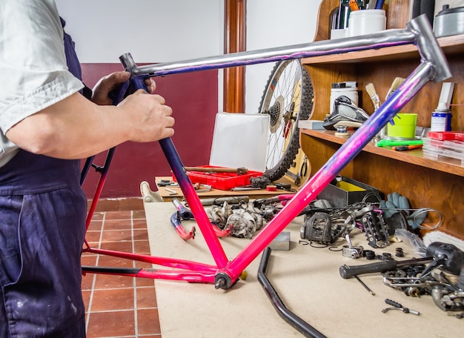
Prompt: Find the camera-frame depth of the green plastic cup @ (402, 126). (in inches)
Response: ~85.9 in

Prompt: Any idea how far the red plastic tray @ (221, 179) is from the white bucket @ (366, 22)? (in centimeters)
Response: ~90.7 cm

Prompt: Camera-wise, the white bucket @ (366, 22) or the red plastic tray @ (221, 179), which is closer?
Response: the white bucket

